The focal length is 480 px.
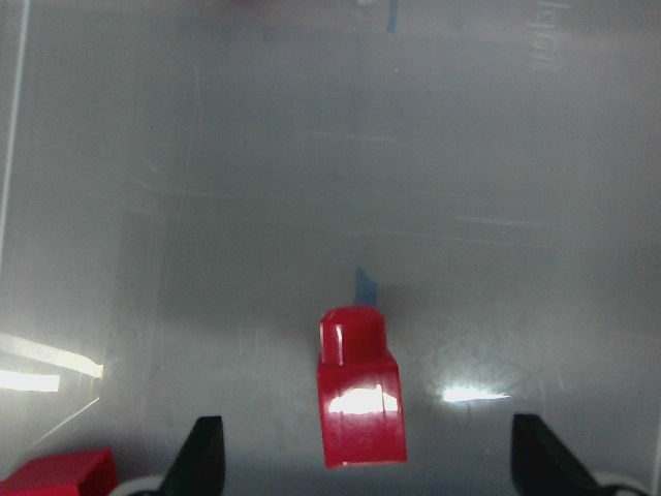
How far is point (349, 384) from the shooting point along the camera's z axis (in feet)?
0.590

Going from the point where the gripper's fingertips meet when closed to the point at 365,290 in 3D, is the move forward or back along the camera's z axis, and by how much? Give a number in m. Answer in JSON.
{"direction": "forward", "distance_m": 0.057}

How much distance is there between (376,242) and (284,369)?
0.071 meters

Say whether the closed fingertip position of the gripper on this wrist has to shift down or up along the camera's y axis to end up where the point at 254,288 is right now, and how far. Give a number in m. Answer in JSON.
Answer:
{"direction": "up", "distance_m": 0.040}

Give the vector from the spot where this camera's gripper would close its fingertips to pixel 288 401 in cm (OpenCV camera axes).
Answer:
(-3.3, 1.1, 5.7)

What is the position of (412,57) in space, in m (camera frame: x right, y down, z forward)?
(0.035, -0.086, 0.215)

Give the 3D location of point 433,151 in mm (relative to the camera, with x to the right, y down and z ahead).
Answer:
(45, -44, 216)

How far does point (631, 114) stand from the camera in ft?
0.709

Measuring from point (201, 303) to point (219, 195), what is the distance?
4.9cm

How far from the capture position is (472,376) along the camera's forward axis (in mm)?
218

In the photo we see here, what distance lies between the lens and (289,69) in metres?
0.215

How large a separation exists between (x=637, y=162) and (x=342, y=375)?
165 millimetres

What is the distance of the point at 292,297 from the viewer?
0.711 feet

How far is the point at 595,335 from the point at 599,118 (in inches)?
3.89

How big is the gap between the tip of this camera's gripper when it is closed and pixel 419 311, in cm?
6.9

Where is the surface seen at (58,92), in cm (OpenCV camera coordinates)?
(-12.4, -7.0, 21.4)

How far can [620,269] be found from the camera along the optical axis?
0.713 feet

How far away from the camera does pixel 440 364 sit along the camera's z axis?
218 mm

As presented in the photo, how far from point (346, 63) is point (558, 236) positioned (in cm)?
12.4

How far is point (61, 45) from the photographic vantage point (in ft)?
0.701

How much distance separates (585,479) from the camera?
0.364 ft

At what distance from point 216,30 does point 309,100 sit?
5.2 cm
